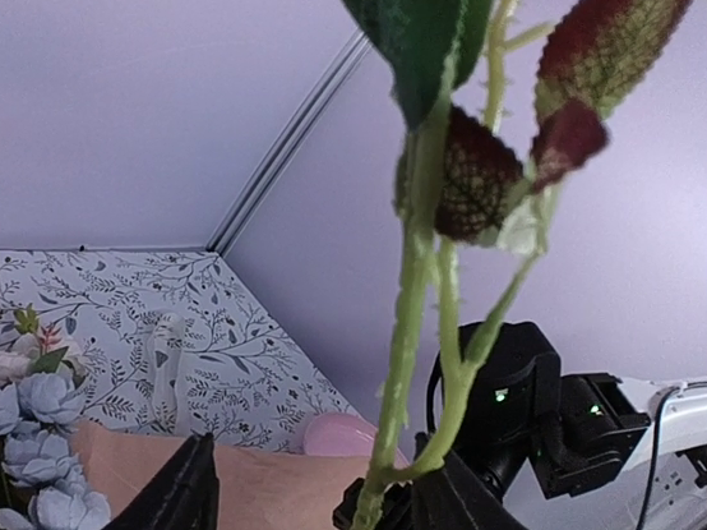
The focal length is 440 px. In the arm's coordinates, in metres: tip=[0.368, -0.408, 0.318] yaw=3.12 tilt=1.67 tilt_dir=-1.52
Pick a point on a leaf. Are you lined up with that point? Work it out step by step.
Leaf: pixel (611, 37)
Going straight down, the gripper lands at: (315, 455)
Error right in the picture: about -0.009 m, ignoring height (the point only appears right of the landing spot because of the viewpoint)
Error up in the picture: about 0.002 m
Picture right, in the arm's axes = (cos(yaw), sin(yaw)) = (cos(3.12), sin(3.12)) = (-1.000, 0.022)
Picture up, in the arm's axes = (-sin(yaw), cos(yaw)) = (-0.022, -1.000)
Move = error right * picture right + error up * picture up = -0.009 * (-1.000, 0.022) + 0.002 * (-0.022, -1.000) = (0.009, -0.002) m
Goal = tip + move = (0.368, -0.408) + (0.009, -0.002) = (0.377, -0.410) m
Length of the move = sqrt(0.009^2 + (-0.002)^2) = 0.009 m
Lined up (within 0.02 m)? 0.009 < 0.02, so yes
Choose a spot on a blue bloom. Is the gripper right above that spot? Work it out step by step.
Blue bloom: pixel (38, 459)
Going straight down, the gripper lands at: (315, 455)
Error right in the picture: about -0.070 m
Error up in the picture: about 0.091 m
Picture right, in the arm's axes = (cos(yaw), sin(yaw)) = (cos(3.12), sin(3.12)) = (-1.000, 0.022)
Picture up, in the arm's axes = (-sin(yaw), cos(yaw)) = (-0.022, -1.000)
Move = error right * picture right + error up * picture up = -0.070 * (-1.000, 0.022) + 0.091 * (-0.022, -1.000) = (0.068, -0.093) m
Goal = tip + move = (0.368, -0.408) + (0.068, -0.093) = (0.436, -0.501) m
Length of the move = sqrt(0.068^2 + (-0.093)^2) = 0.115 m
Lined up (within 0.02 m)? 0.115 >= 0.02, so no
